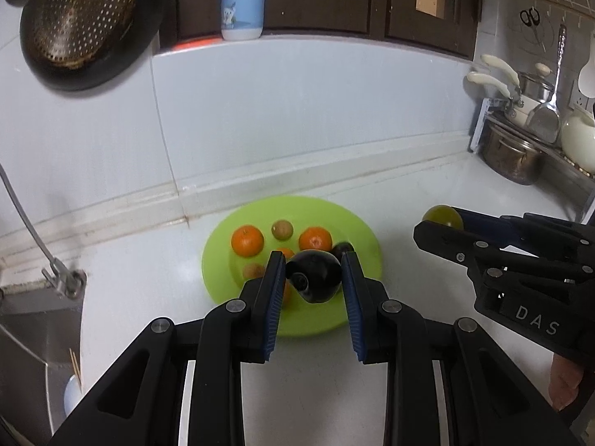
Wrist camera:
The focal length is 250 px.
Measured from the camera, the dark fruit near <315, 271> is 11.3cm away.
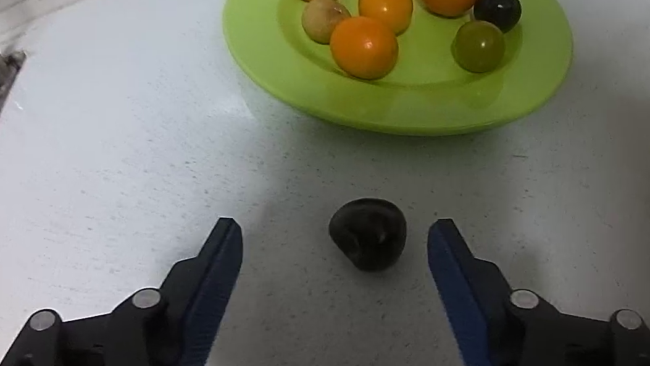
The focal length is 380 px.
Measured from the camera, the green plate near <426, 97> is 17.7cm away.
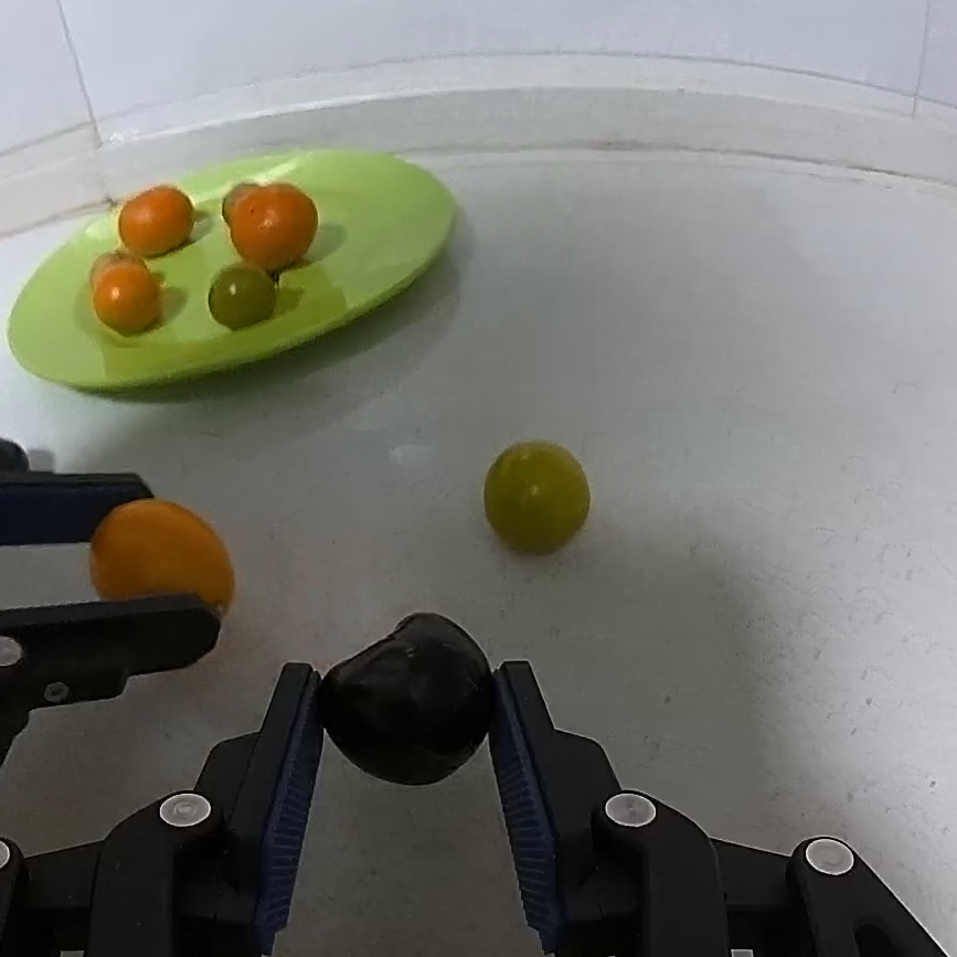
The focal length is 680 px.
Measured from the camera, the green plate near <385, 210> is 30.9cm away.
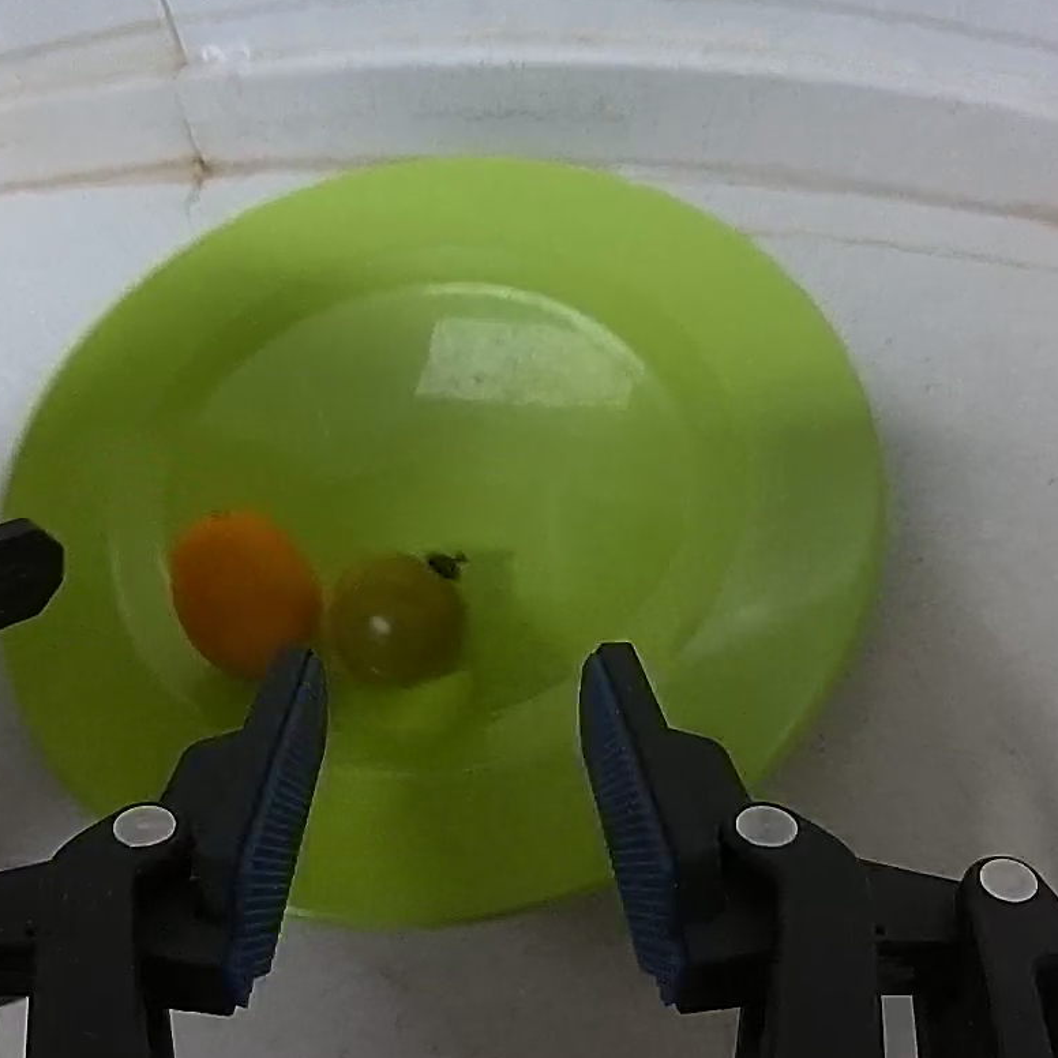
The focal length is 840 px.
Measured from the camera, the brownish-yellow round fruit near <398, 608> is 15.9cm away.
